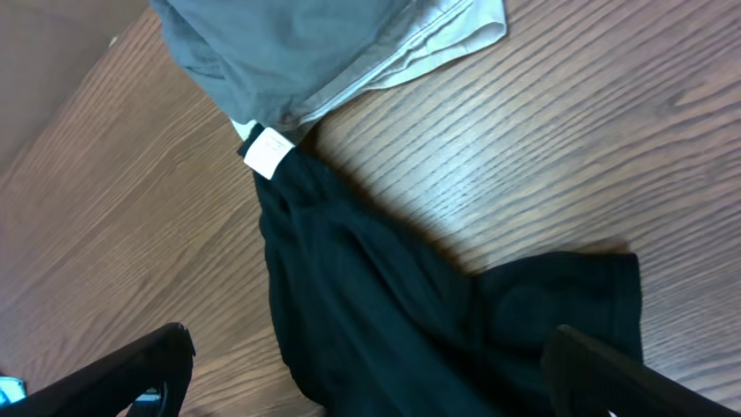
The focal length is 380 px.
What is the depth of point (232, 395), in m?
0.40
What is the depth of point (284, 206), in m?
0.34
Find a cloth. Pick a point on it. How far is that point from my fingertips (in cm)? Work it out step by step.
Where the fingertips would meet: pixel (366, 344), depth ≈ 9.5 cm
Cloth: pixel (412, 337), depth ≈ 30.3 cm
Ahead = object depth - fingertip depth = 30.3 - 9.5 = 20.8 cm
Right of the fingertips ≈ 3.7 cm
Down from the fingertips ≈ 7.1 cm
Straight-line distance = √(ahead² + right² + down²) = √(20.8² + 3.7² + 7.1²) = 22.3 cm
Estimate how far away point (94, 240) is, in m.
0.47
